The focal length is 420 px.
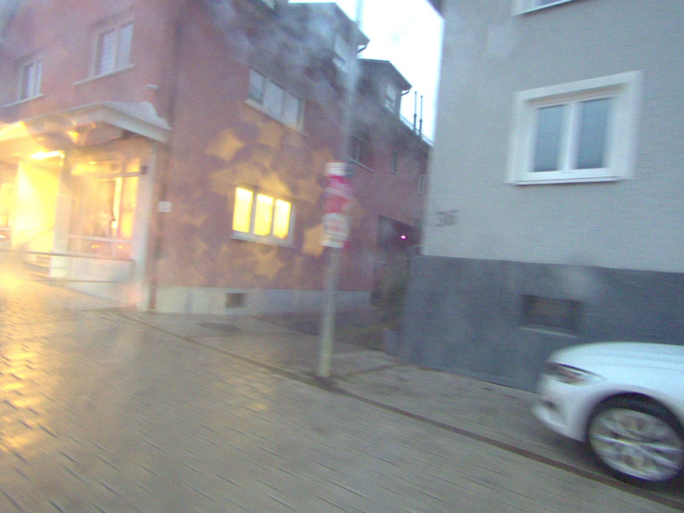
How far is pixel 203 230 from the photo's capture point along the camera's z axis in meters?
9.36

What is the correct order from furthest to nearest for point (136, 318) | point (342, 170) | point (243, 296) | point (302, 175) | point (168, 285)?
point (302, 175) → point (243, 296) → point (168, 285) → point (136, 318) → point (342, 170)

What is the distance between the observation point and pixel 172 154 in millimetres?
8508

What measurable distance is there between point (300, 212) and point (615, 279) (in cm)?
850

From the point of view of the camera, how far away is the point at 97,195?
9389 mm

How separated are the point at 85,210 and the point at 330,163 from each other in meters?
7.05

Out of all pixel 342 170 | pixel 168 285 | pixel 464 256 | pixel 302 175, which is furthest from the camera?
pixel 302 175

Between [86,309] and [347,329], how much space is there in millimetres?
6098

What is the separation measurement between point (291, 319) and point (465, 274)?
21.0ft

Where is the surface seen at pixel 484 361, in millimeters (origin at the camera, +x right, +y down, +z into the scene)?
(2012, 1423, 6048)

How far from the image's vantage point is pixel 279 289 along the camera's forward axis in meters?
11.7

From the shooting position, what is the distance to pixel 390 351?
7.61 metres

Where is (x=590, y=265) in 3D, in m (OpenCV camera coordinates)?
(3.10, 0.11, 5.44)

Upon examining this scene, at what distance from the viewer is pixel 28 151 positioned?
952cm

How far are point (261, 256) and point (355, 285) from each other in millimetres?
5196

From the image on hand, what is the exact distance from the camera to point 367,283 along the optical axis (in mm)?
16091

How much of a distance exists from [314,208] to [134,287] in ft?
20.0

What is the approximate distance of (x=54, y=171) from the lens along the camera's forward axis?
1141 cm

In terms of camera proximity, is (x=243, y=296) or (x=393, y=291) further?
(x=243, y=296)

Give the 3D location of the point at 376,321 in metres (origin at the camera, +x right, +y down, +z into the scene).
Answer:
(1.08, 1.98, 13.30)

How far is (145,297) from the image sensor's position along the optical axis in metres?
8.21

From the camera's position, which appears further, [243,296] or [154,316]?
[243,296]

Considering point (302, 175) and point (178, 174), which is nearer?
point (178, 174)
